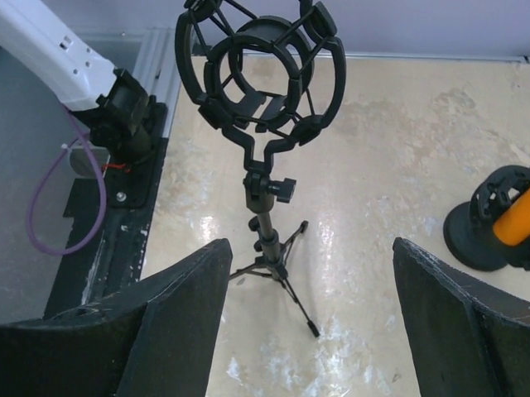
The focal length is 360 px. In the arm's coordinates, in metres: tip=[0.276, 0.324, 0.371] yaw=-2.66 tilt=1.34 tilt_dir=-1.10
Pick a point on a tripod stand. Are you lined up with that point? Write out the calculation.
Tripod stand: pixel (264, 189)
Spot straight below the gripper: (298, 365)
Error right in the picture: about -0.028 m
Error up in the picture: about 0.077 m
Picture right, in the arm's axes = (cos(yaw), sin(yaw)) = (cos(-2.66), sin(-2.66)) = (-0.886, -0.463)
Picture up, in the arm's axes = (-sin(yaw), cos(yaw)) = (0.463, -0.886)
Move = error right * picture right + error up * picture up = -0.028 * (-0.886, -0.463) + 0.077 * (0.463, -0.886) = (0.060, -0.055) m
New position = tip + move = (0.276, 0.324) + (0.060, -0.055) = (0.336, 0.269) m
Length of the move = sqrt(0.060^2 + (-0.055)^2) = 0.081 m
Lined up (within 0.02 m)? 0.081 >= 0.02, so no
